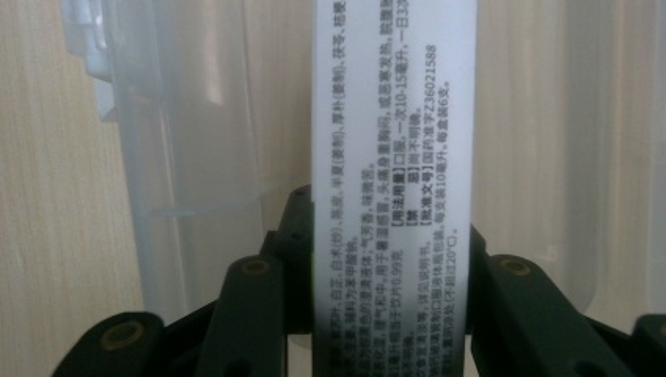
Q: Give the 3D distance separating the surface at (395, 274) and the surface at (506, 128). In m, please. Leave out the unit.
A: 0.149
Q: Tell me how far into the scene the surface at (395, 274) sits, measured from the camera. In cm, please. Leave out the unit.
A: 6.5
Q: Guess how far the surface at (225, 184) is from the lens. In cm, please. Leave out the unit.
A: 17.7
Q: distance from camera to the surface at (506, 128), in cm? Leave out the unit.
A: 18.1
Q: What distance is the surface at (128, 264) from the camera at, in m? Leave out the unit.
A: 0.181
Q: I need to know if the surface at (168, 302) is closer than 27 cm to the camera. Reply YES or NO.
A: YES.
